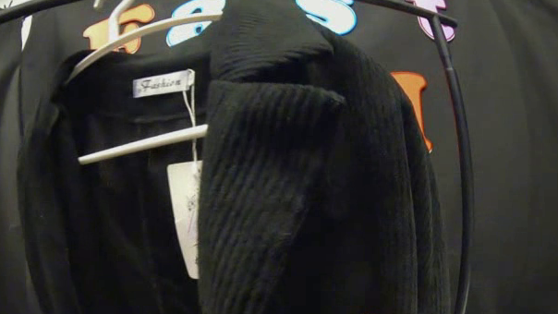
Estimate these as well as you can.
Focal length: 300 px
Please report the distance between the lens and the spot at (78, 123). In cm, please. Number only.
22.4
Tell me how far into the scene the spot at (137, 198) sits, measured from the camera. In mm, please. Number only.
215
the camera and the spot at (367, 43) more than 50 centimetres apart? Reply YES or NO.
YES
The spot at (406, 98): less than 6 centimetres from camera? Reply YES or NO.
NO
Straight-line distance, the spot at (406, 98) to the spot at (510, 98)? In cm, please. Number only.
125.2
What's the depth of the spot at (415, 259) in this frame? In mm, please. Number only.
134
